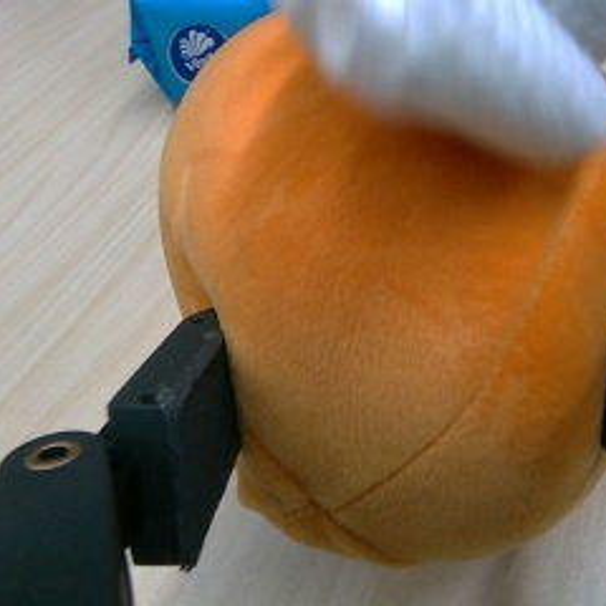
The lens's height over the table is 16.3 cm.
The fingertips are 6.8 cm off the table.
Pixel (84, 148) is 0.0 cm above the table.
